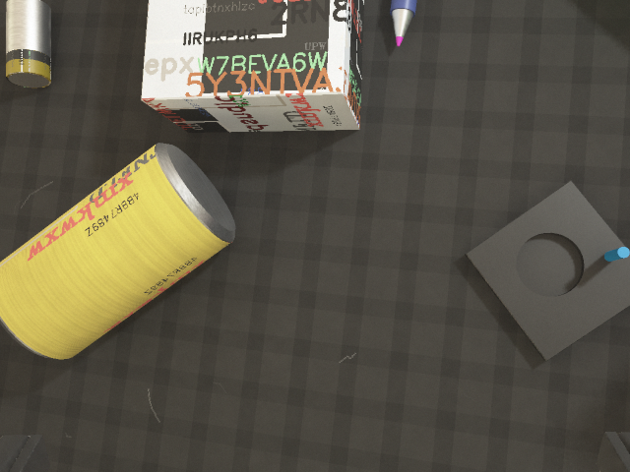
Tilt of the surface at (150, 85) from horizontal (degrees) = 0
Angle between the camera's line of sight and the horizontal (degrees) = 76
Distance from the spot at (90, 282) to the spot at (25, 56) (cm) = 16.4
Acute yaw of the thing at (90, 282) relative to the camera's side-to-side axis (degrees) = 34
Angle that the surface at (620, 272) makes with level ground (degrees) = 0
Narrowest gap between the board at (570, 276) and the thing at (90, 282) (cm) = 12.5
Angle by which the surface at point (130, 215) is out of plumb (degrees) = 85
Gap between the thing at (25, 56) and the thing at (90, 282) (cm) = 9.9
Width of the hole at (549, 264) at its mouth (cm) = 3.3
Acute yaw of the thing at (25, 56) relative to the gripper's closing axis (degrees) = 87
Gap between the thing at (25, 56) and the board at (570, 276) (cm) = 27.9
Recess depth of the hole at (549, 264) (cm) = 0.6
